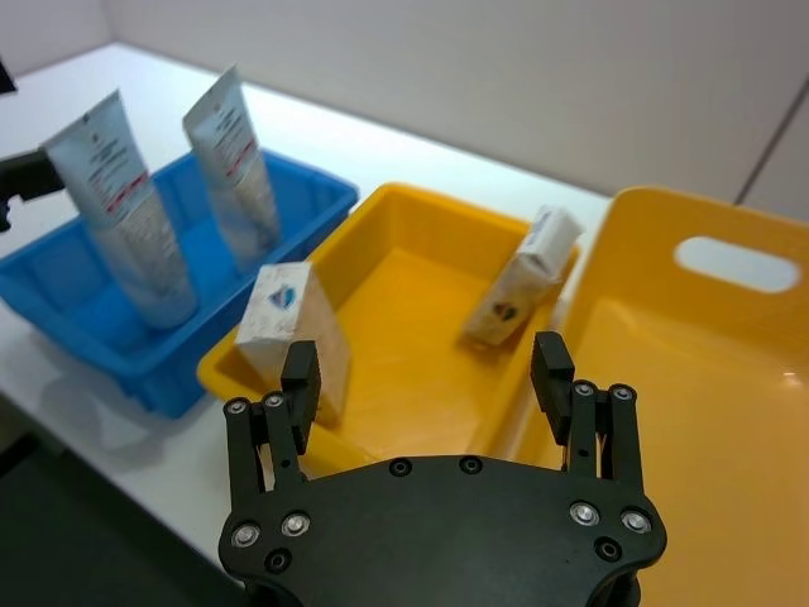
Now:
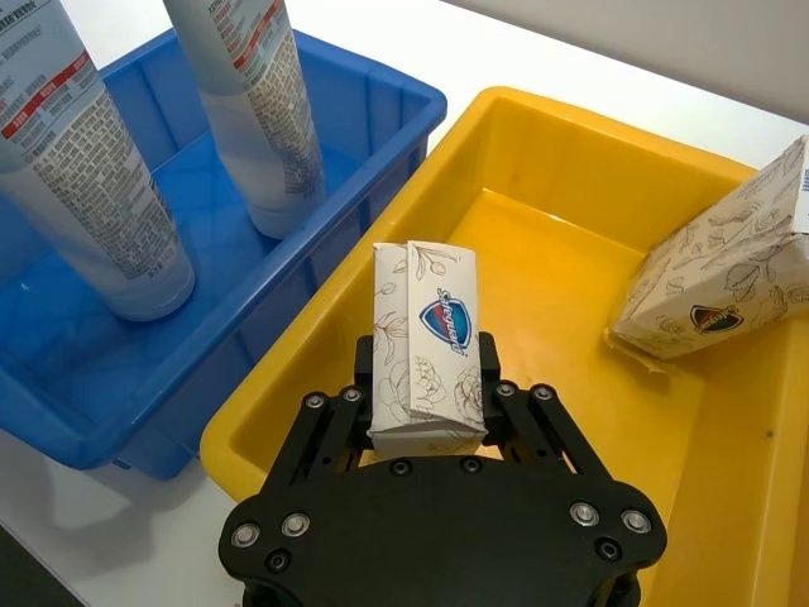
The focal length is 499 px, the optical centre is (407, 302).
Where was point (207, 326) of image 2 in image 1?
[205, 313]
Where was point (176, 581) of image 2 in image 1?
[177, 475]
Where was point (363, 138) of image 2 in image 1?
[312, 216]
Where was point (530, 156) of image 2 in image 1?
[414, 224]
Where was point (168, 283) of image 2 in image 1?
[181, 303]
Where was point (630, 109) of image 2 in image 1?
[500, 195]
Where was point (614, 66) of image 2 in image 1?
[494, 167]
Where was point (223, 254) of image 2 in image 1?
[216, 290]
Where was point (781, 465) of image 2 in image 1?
[512, 376]
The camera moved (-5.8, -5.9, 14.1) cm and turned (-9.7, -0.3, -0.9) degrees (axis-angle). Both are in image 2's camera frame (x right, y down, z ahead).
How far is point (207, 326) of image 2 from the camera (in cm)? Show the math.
Match in image 1: (205, 313)
Lens distortion: small
Without the rotation = (205, 313) rotated by (9.7, 0.3, 0.9) degrees = (206, 225)
Disparity in y = 225 - 326 = -101 px
Pixels from centre = 225 - 302 = -77 px
Depth = (focal length × move down - pixels from centre × move ahead) / disparity = (499 × (-5.9) - (-77) × 14.1) / (-101) = (-2944.1 - (-1085.7)) / (-101) = -1858.4 / (-101) = 18.4 cm
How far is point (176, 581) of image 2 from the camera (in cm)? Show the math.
Match in image 1: (177, 475)
Lens distortion: small
Without the rotation = (177, 475) rotated by (9.7, 0.3, 0.9) degrees = (188, 381)
Disparity in y = 381 - 581 = -200 px
Pixels from centre = 381 - 302 = 79 px
Depth = (focal length × move down - pixels from centre × move ahead) / disparity = (499 × (-5.9) - 79 × 14.1) / (-200) = (-2944.1 - 1113.9) / (-200) = -4058 / (-200) = 20.3 cm
